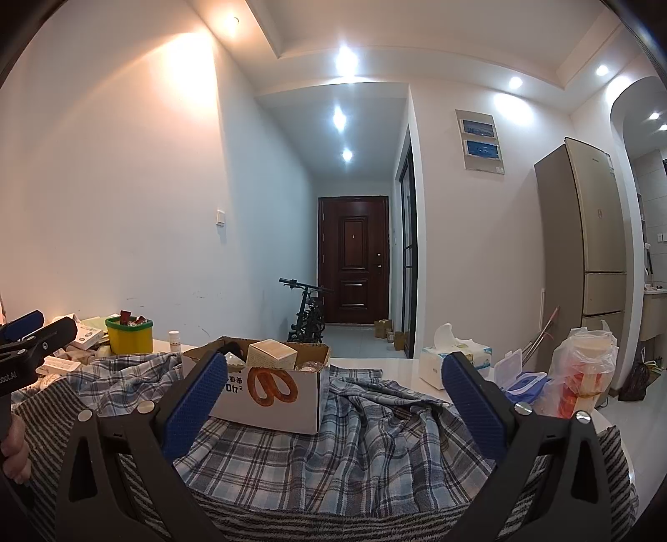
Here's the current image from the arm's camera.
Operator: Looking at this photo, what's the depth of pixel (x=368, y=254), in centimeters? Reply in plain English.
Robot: From the viewpoint of this photo, pixel (x=368, y=254) is 423.7 cm away.
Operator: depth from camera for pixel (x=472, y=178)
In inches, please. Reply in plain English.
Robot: From the viewpoint of this photo, pixel (x=472, y=178) is 56.9 in away.
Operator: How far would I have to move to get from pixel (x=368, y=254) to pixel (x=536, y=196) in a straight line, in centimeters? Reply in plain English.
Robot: Between pixel (x=368, y=254) and pixel (x=536, y=196), the distance is 302.1 cm.
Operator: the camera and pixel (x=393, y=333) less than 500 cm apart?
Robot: Yes.
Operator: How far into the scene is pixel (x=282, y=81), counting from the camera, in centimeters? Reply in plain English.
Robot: Pixel (x=282, y=81) has a depth from the camera of 161.0 cm.
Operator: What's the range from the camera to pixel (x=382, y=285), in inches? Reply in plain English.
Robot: From where the picture was taken, pixel (x=382, y=285) is about 165.8 in away.
